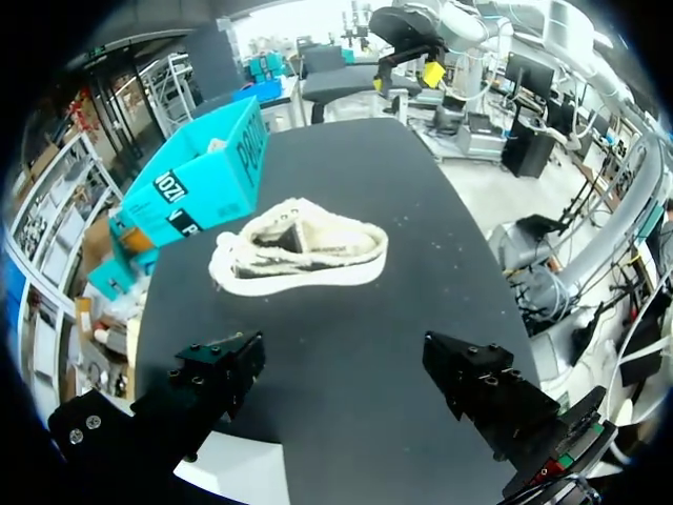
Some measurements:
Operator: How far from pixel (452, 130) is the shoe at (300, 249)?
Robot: approximately 93.0 in
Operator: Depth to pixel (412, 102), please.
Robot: approximately 95.8 in
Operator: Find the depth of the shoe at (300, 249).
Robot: approximately 10.2 in
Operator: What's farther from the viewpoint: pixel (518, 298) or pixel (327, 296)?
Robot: pixel (518, 298)
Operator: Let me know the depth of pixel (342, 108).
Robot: approximately 100.2 in
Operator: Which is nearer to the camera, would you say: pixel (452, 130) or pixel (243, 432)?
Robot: pixel (243, 432)
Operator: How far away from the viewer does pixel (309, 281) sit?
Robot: approximately 12.3 in
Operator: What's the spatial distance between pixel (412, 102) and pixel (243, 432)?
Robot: approximately 136.2 in
